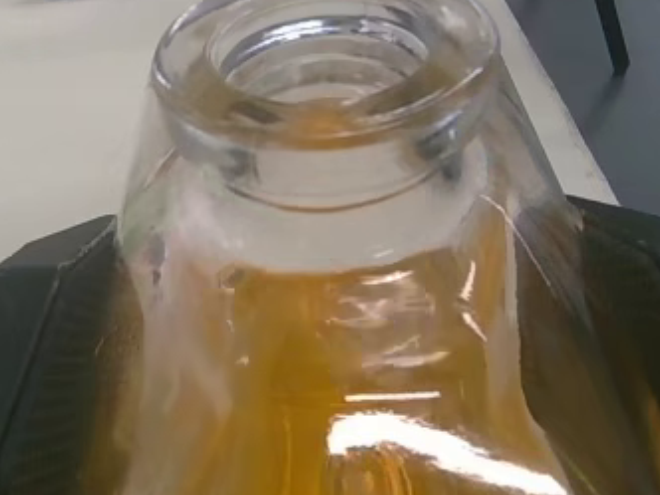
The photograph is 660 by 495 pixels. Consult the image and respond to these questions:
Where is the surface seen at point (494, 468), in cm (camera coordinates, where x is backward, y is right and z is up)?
(-7.6, 1.5, -2.0)

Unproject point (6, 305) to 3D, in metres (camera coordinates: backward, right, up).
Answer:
(-0.070, -0.029, -0.005)

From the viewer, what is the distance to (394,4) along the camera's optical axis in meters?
0.10

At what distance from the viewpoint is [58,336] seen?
6.9cm

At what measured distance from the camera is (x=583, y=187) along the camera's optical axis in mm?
238

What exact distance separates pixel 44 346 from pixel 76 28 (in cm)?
30.6

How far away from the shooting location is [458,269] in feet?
0.28

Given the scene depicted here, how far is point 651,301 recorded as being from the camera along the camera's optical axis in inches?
2.99

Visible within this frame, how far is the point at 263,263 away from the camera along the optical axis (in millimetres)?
84

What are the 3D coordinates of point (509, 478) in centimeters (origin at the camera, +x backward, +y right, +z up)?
(-7.5, 1.6, -2.1)

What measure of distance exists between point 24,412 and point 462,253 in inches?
1.83

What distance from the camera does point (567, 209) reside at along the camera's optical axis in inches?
3.48

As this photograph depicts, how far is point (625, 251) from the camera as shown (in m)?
0.08

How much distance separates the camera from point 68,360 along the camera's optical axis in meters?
0.07
